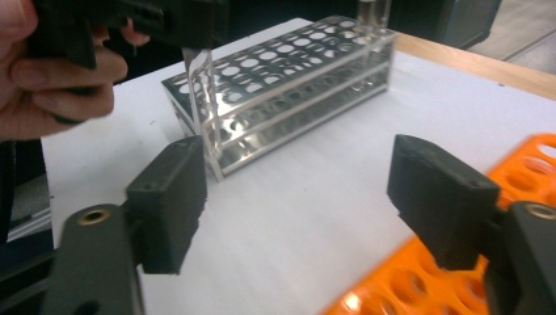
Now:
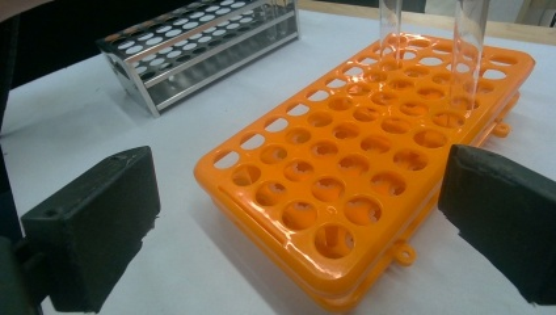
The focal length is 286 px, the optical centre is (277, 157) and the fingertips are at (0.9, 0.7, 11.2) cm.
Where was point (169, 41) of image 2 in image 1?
[249, 102]
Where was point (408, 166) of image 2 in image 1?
out of view
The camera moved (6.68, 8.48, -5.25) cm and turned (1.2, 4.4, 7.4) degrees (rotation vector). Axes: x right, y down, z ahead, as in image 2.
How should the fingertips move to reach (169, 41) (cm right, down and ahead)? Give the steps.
Match in image 1: (249, 102)
Lens distortion: small
With the camera's turn undone = (249, 102) rotated by (-1.2, -4.4, -7.4) degrees = (220, 113)
Disparity in y = 113 - 41 = 72 px
Pixels from centre = 113 - 157 = -44 px
Depth = (focal length * move down - pixels from centre * move ahead) / disparity = (286 * 8.48 - (-44) * (-5.25)) / 72 = (2425.28 - 231) / 72 = 2194.28 / 72 = 30.5 cm
Right of the camera = (x - centre x) * depth / focal length = (169 - 277) * 30.5 / 286 = -11.5 cm
Down from the camera = (y - centre y) * depth / focal length = (41 - 157) * 30.5 / 286 = -12.4 cm
From the fingertips = (right, down, depth) - fingertips = (-11.5, -12.4, 30.5) - (0.9, 0.7, 11.2) = (-12.4, -13.1, 19.3) cm
Between the fingers? no
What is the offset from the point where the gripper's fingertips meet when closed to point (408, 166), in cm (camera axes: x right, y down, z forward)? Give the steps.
Match in image 1: out of view, so can't triangulate
Estimated depth ~ 16.6 cm
Right of the camera = (x - centre x) * depth / focal length = (408 - 277) * 16.6 / 286 = 7.6 cm
Down from the camera = (y - centre y) * depth / focal length = (166 - 157) * 16.6 / 286 = 0.5 cm
From the fingertips = (right, down, depth) - fingertips = (7.6, 0.5, 16.6) - (0.9, 0.7, 11.2) = (6.7, -0.2, 5.4) cm
Between the fingers? no
